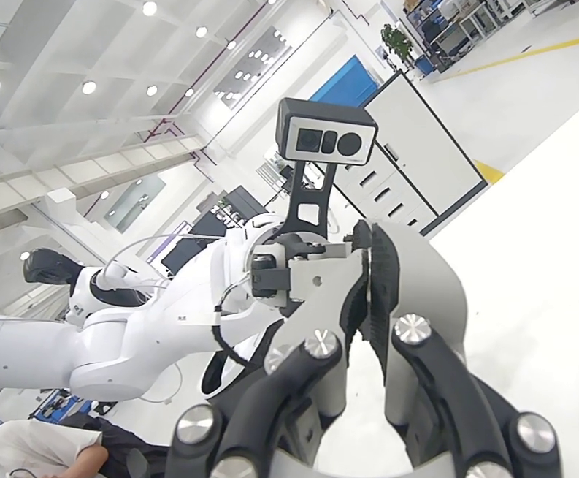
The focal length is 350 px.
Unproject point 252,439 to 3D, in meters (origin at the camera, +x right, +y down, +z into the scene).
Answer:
(-0.007, 0.038, 0.066)

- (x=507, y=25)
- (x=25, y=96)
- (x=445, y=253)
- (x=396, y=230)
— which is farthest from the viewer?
(x=507, y=25)

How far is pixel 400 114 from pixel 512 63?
266.7 cm

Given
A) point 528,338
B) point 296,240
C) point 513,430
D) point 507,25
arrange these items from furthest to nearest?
point 507,25, point 528,338, point 296,240, point 513,430

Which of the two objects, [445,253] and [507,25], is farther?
[507,25]

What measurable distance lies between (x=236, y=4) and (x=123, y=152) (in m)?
2.917

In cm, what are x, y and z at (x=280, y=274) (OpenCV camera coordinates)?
(-0.5, 1.9, 20.0)

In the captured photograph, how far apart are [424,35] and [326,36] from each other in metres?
1.707

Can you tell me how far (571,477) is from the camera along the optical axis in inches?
6.85

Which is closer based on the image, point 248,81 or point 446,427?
point 446,427

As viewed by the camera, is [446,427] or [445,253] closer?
[446,427]

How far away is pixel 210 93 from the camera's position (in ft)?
20.479

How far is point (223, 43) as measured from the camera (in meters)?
6.113

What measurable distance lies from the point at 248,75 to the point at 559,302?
6.641m

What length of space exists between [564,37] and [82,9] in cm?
476.9

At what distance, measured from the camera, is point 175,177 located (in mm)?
6034

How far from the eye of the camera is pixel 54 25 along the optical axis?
3640 millimetres

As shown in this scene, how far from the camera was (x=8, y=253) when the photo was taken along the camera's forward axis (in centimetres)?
454.8

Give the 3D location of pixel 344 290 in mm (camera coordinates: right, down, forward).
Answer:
(17, 16, 106)

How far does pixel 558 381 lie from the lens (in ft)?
0.730

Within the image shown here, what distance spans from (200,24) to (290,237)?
626.0 centimetres

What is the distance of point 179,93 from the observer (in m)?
6.235

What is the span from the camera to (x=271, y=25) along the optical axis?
6103 millimetres
